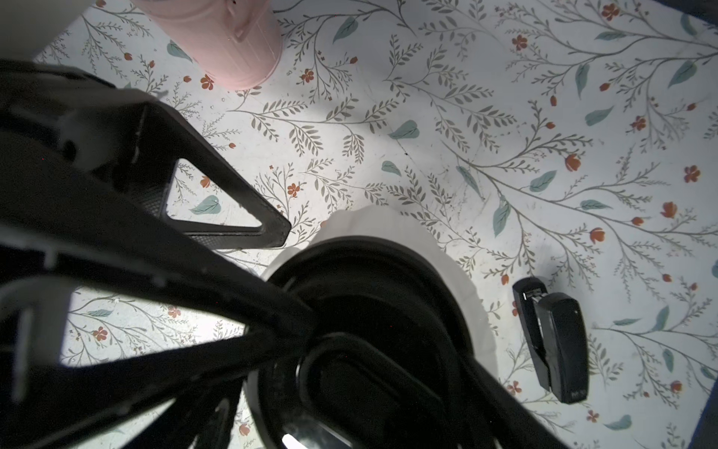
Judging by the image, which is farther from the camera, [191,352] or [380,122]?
[380,122]

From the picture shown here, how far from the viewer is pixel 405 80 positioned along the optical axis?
0.27 meters

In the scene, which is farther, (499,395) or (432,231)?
(432,231)

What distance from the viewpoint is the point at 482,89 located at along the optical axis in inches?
10.51

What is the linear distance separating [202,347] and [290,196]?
212 mm

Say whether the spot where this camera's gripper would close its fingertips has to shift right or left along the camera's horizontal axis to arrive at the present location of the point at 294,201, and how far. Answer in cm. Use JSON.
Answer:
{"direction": "left", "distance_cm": 5.9}

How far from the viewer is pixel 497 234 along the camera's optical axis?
26.8 cm

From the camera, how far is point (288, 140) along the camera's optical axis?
10.72 inches

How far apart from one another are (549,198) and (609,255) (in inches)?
3.32

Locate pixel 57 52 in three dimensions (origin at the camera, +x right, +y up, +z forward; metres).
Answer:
(-0.322, 0.173, 0.277)

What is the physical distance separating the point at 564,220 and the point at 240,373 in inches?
12.87

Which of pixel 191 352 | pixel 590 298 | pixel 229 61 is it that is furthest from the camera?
pixel 590 298

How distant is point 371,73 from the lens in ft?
0.88

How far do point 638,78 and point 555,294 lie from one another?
23.5 cm

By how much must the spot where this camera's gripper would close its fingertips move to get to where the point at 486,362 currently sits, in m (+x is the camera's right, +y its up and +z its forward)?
(0.143, -0.087, 0.165)

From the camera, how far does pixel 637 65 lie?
0.26 meters

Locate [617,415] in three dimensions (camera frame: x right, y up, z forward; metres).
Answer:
(0.284, -0.191, 0.264)

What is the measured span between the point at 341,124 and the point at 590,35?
276 mm

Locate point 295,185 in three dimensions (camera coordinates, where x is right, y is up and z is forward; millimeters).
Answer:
(-57, 35, 273)

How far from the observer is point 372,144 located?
270 millimetres

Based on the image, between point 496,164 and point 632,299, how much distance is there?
0.20m

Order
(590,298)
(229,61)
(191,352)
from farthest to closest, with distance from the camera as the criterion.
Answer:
(590,298) > (229,61) > (191,352)

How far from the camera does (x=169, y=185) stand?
0.11 meters

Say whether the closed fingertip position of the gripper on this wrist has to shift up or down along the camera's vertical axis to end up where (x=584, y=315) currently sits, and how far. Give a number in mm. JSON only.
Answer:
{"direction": "down", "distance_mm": 43}

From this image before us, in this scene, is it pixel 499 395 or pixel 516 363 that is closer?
pixel 499 395

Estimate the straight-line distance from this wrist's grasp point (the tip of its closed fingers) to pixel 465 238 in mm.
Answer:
216

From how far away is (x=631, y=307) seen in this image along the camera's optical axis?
0.26 metres
